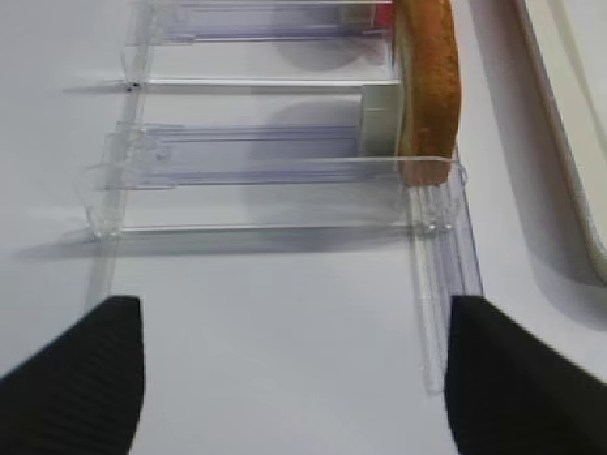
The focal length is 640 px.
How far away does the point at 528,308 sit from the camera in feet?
0.996

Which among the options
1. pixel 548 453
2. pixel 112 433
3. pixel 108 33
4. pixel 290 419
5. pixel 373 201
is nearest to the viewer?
pixel 548 453

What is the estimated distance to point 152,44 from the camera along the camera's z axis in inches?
15.77

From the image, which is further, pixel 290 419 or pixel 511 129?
pixel 511 129

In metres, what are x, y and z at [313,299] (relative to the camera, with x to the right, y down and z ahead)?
(0.005, 0.034, 0.308)

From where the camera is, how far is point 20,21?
414 millimetres

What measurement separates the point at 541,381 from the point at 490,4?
1.240 feet

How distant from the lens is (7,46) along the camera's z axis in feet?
1.318

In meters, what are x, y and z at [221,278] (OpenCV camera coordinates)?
(-0.040, 0.025, 0.315)

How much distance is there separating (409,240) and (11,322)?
0.196 meters

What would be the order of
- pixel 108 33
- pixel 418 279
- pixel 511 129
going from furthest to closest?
pixel 108 33
pixel 511 129
pixel 418 279

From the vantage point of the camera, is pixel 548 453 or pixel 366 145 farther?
pixel 366 145

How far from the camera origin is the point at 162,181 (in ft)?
1.133

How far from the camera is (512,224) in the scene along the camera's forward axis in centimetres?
32.7

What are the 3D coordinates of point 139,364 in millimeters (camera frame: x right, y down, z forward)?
(-30, 25, 117)

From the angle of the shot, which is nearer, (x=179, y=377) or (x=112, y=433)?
(x=112, y=433)

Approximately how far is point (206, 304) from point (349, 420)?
0.085 metres

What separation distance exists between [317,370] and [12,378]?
21.3cm

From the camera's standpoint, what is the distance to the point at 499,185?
34.0cm

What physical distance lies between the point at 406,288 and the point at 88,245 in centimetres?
16.1

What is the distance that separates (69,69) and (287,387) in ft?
0.789

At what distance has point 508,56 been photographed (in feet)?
1.277

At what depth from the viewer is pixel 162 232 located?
0.329m
